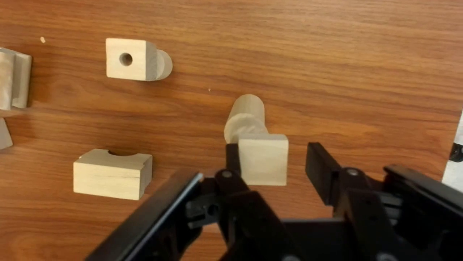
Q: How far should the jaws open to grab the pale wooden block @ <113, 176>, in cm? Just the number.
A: 3.9
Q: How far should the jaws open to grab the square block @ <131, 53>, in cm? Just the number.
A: 3.8
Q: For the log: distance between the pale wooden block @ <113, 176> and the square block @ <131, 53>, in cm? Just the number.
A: 10.9
